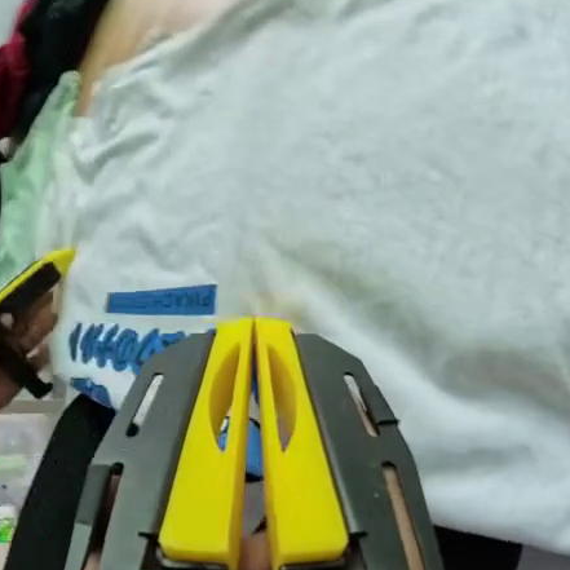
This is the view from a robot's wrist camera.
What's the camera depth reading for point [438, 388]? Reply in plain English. Point [438, 388] sits about 0.157 m away.
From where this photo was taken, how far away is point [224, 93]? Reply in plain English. I'd say 0.331 m.
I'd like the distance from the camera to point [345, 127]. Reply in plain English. Estimated at 0.231 m.
